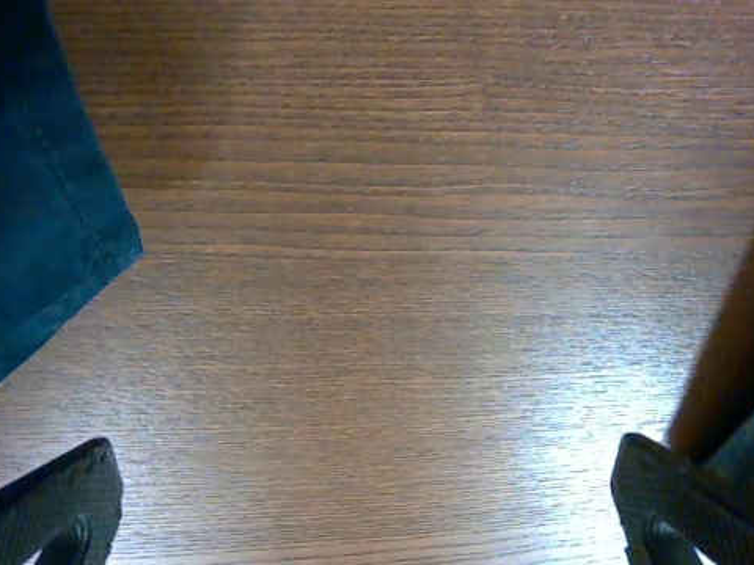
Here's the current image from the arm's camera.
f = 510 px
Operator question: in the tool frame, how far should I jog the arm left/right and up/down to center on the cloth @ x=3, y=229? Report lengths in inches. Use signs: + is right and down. [-3.4, -1.2]
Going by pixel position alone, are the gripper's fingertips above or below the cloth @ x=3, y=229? below
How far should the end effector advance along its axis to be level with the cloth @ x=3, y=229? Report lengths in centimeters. 4.1
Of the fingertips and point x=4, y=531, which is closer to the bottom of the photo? point x=4, y=531
